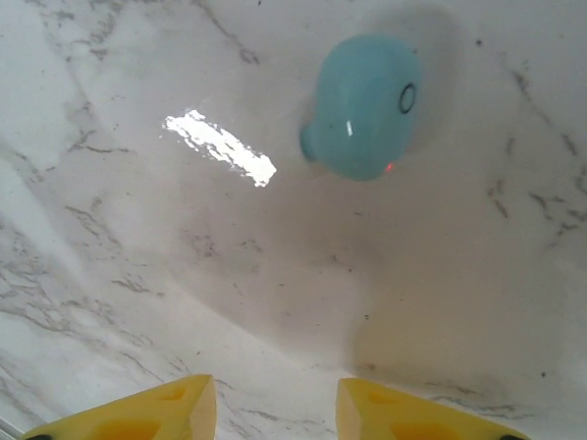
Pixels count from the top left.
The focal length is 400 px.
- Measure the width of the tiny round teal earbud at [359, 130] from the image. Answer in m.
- Around 0.015 metres, I'd say.
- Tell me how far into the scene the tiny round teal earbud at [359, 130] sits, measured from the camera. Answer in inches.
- Roughly 2.2 inches from the viewpoint.
